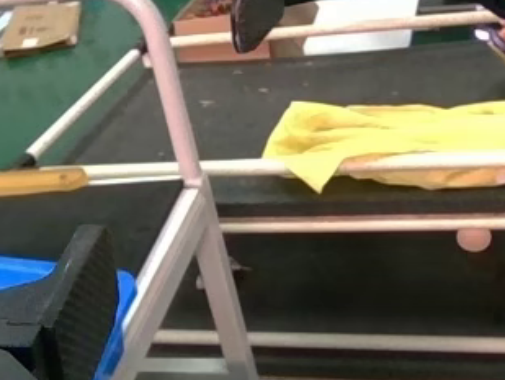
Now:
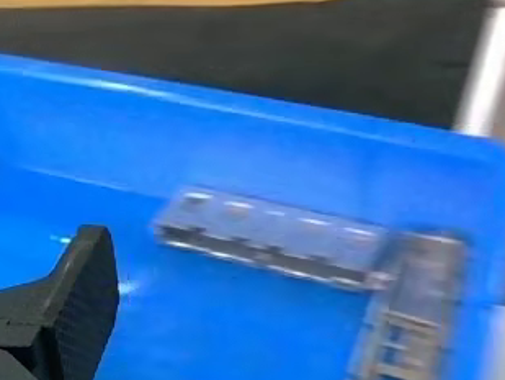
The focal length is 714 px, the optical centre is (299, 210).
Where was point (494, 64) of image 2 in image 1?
[173, 228]
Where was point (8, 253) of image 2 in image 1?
out of view
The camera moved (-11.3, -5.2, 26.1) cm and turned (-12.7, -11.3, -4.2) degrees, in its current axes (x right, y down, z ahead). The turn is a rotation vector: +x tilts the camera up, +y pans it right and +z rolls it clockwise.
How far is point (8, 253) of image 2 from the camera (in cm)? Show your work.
Match in image 1: out of view, so can't triangulate
Depth ≈ 37.9 cm
